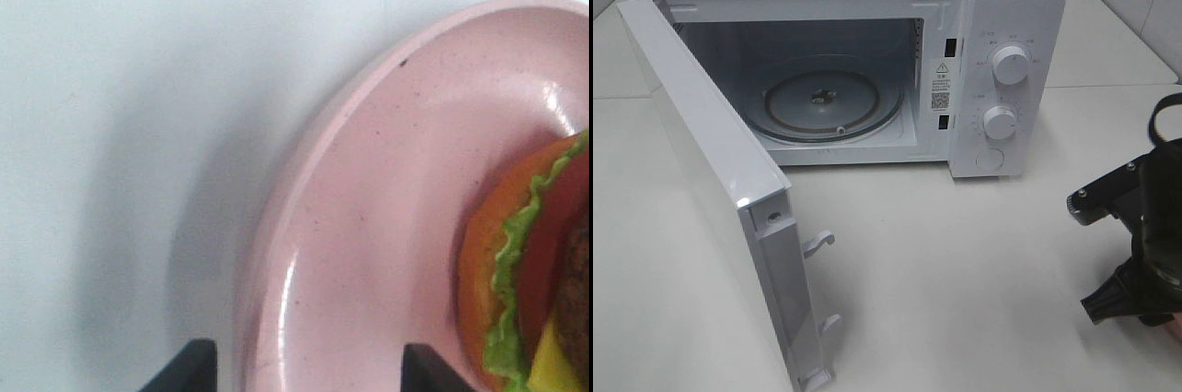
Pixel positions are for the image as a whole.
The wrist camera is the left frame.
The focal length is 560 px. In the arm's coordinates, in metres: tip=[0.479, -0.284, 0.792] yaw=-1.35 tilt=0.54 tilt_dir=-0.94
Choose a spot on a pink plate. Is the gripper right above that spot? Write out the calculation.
Pink plate: pixel (338, 323)
Where the gripper would land: (260, 342)
Error right in the picture ≈ 0.026 m
Error up in the picture ≈ 0.000 m
Picture right, in the arm's axes = (cos(yaw), sin(yaw)) = (cos(-1.35), sin(-1.35)) = (0.219, -0.976)
Picture up, in the arm's axes = (-sin(yaw), cos(yaw)) = (0.976, 0.219)
Move = error right × picture right + error up × picture up = 0.026 × (0.219, -0.976) + 0.000 × (0.976, 0.219) = (0.006, -0.025) m
Target = tip + move = (0.479, -0.284) + (0.006, -0.025) = (0.485, -0.309) m
Length of the move = √(0.006² + (-0.025)²) = 0.026 m
Lined up (within 0.02 m)? 0.026 ≥ 0.02, so no
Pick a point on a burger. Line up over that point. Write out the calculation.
Burger: pixel (586, 292)
Where the gripper would land: (260, 342)
Error right in the picture ≈ 0.082 m
Error up in the picture ≈ 0.011 m
Picture right, in the arm's axes = (cos(yaw), sin(yaw)) = (cos(-1.35), sin(-1.35)) = (0.219, -0.976)
Picture up, in the arm's axes = (-sin(yaw), cos(yaw)) = (0.976, 0.219)
Move = error right × picture right + error up × picture up = 0.082 × (0.219, -0.976) + 0.011 × (0.976, 0.219) = (0.029, -0.078) m
Target = tip + move = (0.479, -0.284) + (0.029, -0.078) = (0.508, -0.362) m
Length of the move = √(0.029² + (-0.078)²) = 0.083 m
Lined up already (within 0.02 m)? 0.083 ≥ 0.02, so no
